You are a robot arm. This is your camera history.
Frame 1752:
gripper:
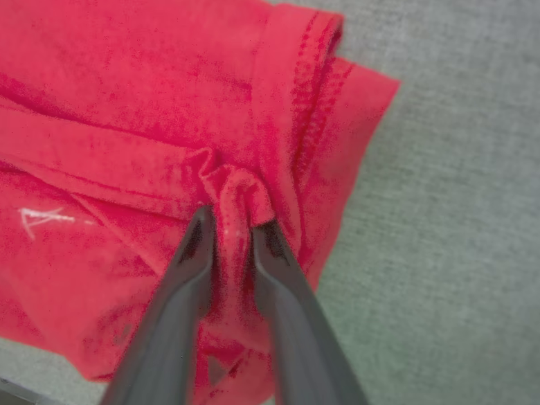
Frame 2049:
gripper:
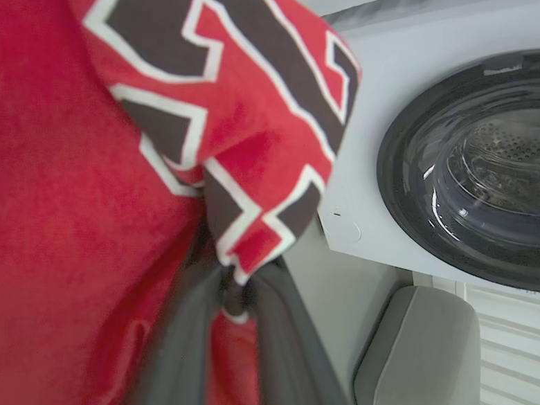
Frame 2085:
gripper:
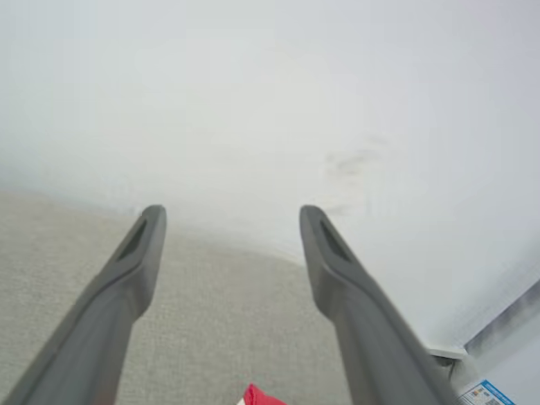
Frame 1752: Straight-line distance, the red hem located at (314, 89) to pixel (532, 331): 9.6 centimetres.
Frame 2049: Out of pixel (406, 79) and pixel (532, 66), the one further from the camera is pixel (406, 79).
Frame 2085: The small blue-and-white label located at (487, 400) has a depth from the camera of 73.2 centimetres.
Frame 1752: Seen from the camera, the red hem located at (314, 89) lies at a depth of 9.0 centimetres.
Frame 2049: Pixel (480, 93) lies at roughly 46.3 centimetres from the camera.
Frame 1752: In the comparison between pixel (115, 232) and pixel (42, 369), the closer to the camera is pixel (115, 232).
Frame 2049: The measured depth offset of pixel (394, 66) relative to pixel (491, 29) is 7.1 centimetres.
